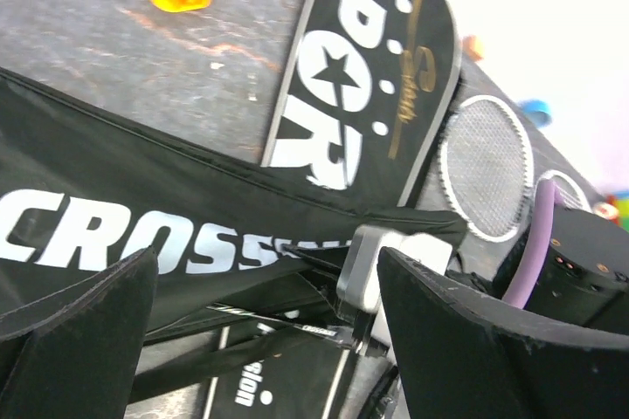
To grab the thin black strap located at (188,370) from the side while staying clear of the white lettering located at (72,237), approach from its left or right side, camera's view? right
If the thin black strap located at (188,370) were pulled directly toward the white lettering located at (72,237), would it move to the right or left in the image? left
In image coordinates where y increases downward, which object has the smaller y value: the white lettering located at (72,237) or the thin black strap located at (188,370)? the white lettering
